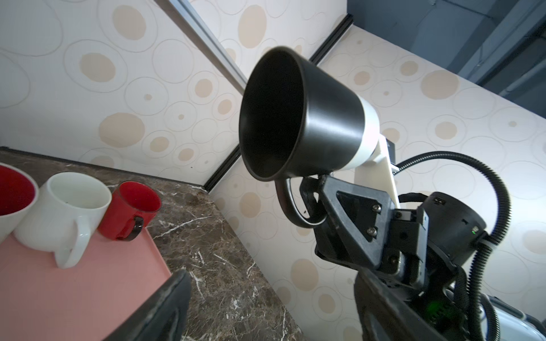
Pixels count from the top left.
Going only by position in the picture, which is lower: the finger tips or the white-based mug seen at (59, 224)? The finger tips
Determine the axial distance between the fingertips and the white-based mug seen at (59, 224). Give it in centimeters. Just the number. 15.7
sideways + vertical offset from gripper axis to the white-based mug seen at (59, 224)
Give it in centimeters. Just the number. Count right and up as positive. (-30.3, -10.1)
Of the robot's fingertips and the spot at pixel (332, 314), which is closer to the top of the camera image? The robot's fingertips
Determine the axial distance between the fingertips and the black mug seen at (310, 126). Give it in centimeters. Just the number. 5.0
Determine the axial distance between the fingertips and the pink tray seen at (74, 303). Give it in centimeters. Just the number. 10.6
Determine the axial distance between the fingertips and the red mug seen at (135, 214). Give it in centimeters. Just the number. 23.2
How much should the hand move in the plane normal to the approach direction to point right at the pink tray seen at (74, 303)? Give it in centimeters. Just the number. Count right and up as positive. (-27.8, -19.3)
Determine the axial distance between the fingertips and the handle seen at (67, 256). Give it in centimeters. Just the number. 13.9
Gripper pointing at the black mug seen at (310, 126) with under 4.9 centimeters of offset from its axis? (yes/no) No
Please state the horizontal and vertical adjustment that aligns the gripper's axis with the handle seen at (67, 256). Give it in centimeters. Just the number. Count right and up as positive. (-29.5, -14.2)
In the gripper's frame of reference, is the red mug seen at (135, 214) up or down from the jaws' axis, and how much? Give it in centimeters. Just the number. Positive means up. -14.6
